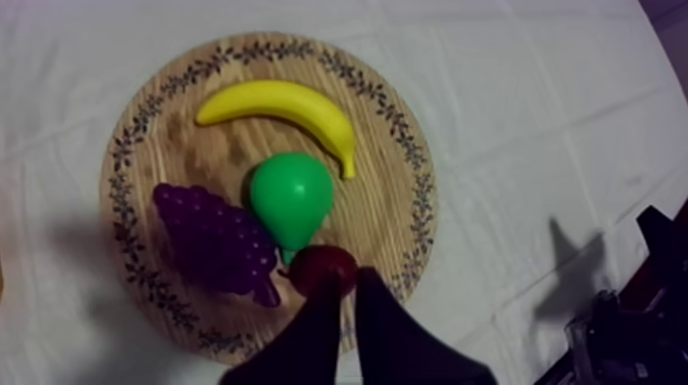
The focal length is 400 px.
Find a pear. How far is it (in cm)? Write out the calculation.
Location: (291, 196)
Edges: (272, 157), (314, 233)
Apparent span = sqrt((314 - 272)**2 + (233 - 157)**2) = 87 px
True span ~ 7.3 cm
Distance = focal length * true span / apparent span = 400 * 7.3 / 87 = 33.6 cm
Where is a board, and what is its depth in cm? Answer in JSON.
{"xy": [394, 205], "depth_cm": 39.6}
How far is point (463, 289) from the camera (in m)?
0.416
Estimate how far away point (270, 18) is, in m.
0.397
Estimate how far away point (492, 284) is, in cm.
42.9
